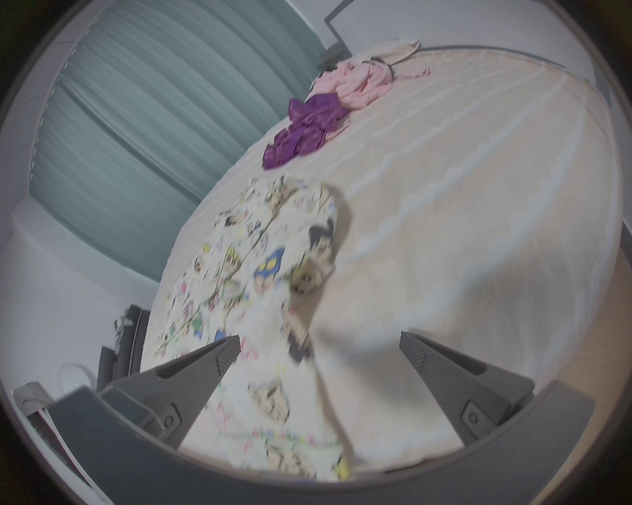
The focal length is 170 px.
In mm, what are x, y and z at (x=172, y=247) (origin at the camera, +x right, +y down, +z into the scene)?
(-1703, -73, 1657)

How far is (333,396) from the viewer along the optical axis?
100 mm

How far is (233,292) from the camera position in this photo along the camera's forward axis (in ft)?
0.713

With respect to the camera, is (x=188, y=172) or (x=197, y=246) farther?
(x=188, y=172)

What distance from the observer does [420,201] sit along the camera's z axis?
0.448ft

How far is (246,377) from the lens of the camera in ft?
0.425

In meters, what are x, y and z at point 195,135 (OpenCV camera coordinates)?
(-1.002, -0.991, 1.054)

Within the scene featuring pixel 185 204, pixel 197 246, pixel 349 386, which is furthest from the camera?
pixel 185 204

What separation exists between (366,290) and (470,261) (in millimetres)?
80

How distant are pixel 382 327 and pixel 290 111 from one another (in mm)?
447

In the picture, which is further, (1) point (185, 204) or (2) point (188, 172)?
(1) point (185, 204)

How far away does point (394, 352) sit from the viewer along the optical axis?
9.6 cm

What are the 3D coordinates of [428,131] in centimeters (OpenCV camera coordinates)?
(15.2, -16.4, 17.1)

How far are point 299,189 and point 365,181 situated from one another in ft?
0.357

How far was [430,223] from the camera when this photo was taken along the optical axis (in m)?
0.122

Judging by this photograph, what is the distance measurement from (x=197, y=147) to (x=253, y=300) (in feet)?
5.417

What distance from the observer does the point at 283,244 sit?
0.169m

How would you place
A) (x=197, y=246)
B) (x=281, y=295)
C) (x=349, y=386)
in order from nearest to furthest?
(x=349, y=386), (x=281, y=295), (x=197, y=246)

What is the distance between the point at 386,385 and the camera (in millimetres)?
88

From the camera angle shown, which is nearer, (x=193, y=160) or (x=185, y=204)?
(x=193, y=160)

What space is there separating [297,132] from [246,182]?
28.4 cm

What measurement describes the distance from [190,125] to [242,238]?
152.9 cm

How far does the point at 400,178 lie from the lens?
163mm
